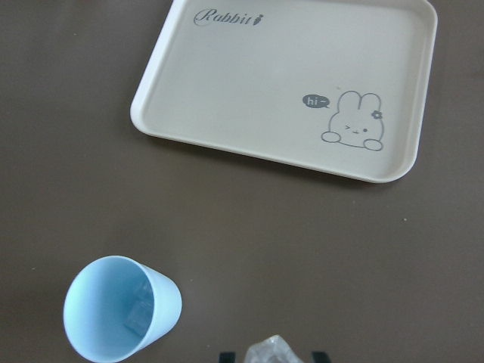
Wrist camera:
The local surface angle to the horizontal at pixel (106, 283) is 81 degrees.
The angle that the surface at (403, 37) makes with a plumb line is 89 degrees.
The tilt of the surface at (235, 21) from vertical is 90 degrees.
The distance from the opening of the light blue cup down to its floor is 74 mm.
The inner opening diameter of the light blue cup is 72 mm.
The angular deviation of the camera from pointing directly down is 21 degrees.
